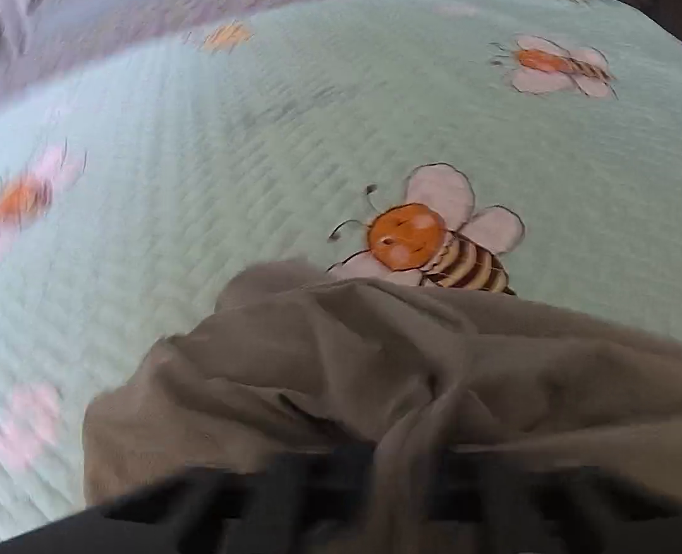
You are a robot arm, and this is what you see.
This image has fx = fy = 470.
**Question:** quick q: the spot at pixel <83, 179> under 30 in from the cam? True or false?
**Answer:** True

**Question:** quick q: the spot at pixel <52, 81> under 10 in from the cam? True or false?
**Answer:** False

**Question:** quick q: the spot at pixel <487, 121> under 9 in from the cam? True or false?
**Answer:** False

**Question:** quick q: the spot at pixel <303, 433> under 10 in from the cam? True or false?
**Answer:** True

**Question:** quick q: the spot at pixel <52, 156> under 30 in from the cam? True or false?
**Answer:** True

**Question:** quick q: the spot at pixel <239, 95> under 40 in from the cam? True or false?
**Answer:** True

